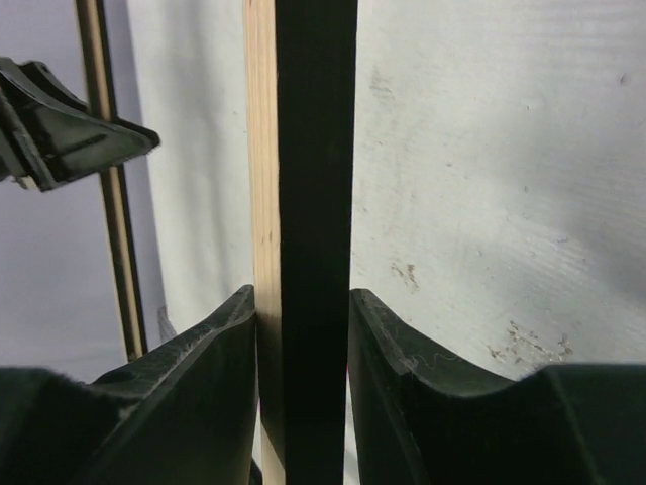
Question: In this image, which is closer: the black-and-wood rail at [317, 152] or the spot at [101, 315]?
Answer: black-and-wood rail at [317, 152]

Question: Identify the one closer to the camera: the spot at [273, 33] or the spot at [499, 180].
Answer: spot at [273, 33]

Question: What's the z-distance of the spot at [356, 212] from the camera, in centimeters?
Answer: 25.2

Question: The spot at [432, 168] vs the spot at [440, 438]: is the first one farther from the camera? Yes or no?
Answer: yes

